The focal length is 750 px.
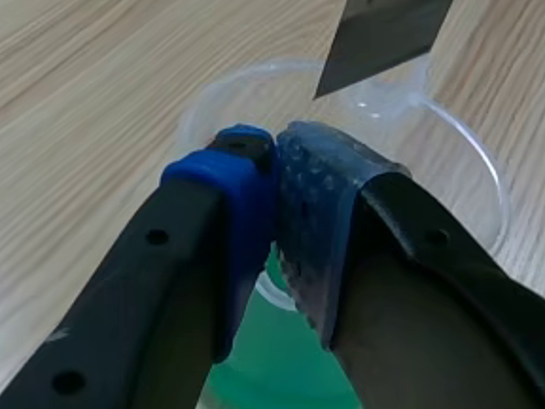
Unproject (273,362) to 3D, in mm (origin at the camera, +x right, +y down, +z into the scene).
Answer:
(0, 44, 213)

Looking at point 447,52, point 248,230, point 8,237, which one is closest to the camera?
point 248,230

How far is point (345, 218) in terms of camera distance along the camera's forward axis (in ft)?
0.350

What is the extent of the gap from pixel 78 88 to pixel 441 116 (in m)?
0.182

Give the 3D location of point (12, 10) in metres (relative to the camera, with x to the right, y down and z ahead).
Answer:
(-0.137, -0.102, 0.376)

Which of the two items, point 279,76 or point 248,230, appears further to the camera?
point 279,76

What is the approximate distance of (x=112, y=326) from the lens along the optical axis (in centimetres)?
7.7

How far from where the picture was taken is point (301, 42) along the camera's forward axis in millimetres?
402

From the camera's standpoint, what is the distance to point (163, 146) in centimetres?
32.4

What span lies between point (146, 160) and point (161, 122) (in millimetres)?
27

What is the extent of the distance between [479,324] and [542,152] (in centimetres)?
31.2

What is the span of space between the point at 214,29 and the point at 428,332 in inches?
12.96

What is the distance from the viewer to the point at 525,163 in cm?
36.0

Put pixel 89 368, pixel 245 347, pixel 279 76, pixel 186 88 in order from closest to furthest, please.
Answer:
pixel 89 368 → pixel 245 347 → pixel 279 76 → pixel 186 88

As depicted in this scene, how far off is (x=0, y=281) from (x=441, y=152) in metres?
0.157

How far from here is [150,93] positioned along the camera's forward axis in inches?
13.70

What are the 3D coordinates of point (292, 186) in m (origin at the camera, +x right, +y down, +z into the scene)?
(0.003, -0.003, 0.124)

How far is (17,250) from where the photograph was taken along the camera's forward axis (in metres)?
0.271

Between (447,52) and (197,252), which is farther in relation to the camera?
(447,52)

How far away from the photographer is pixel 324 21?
0.422 metres

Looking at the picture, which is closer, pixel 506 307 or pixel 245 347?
pixel 506 307

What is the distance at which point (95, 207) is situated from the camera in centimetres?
29.3

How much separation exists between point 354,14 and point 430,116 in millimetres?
80
